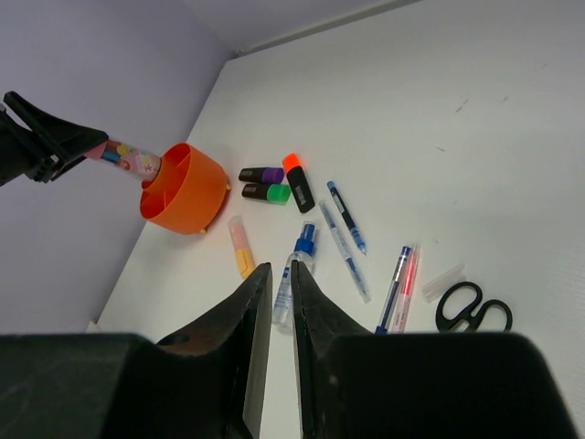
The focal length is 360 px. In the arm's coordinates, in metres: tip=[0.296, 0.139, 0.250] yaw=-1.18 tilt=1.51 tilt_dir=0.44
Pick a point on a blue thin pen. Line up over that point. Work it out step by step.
Blue thin pen: at (340, 203)
Going straight down, the gripper lands at: (463, 369)
Gap right in the image ≈ -0.089 m
Gap up in the image ≈ 0.206 m
Image right, in the arm's axes = (cos(yaw), sin(yaw)) = (cos(-1.18), sin(-1.18)) = (0.381, -0.925)
Image up, in the arm's axes = (-sin(yaw), cos(yaw)) = (0.925, 0.381)
Move = gap right × image right + gap up × image up = -0.089 × (0.381, -0.925) + 0.206 × (0.925, 0.381) = (0.157, 0.161) m
Goal = tip + move = (0.296, 0.139) + (0.157, 0.161) = (0.453, 0.300) m
Distance to move = √(0.157² + 0.161²) = 0.225 m
Lined up before moving (within 0.02 m)? 0.225 ≥ 0.02, so no
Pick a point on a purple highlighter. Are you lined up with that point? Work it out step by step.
Purple highlighter: at (269, 176)
Going straight down, the gripper lands at: (463, 369)
Gap right in the image ≈ -0.198 m
Gap up in the image ≈ 0.308 m
Image right, in the arm's axes = (cos(yaw), sin(yaw)) = (cos(-1.18), sin(-1.18)) = (0.381, -0.925)
Image up, in the arm's axes = (-sin(yaw), cos(yaw)) = (0.925, 0.381)
Move = gap right × image right + gap up × image up = -0.198 × (0.381, -0.925) + 0.308 × (0.925, 0.381) = (0.209, 0.300) m
Goal = tip + move = (0.296, 0.139) + (0.209, 0.300) = (0.505, 0.439) m
Distance to move = √(0.209² + 0.300²) = 0.366 m
Lined up (within 0.02 m)? 0.366 ≥ 0.02, so no
